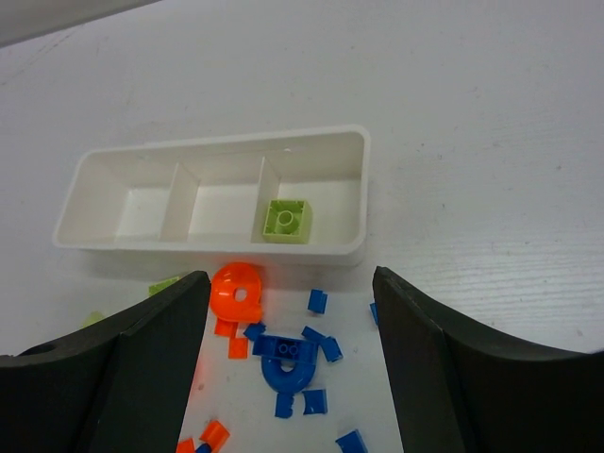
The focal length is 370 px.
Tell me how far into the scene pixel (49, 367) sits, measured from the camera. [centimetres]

5.7 centimetres

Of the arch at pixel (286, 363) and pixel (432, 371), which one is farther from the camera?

the arch at pixel (286, 363)

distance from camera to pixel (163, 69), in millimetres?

457 millimetres

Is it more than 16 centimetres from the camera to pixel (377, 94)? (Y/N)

Y

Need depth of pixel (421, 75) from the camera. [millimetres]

342 millimetres

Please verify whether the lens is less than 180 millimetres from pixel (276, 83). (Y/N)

N

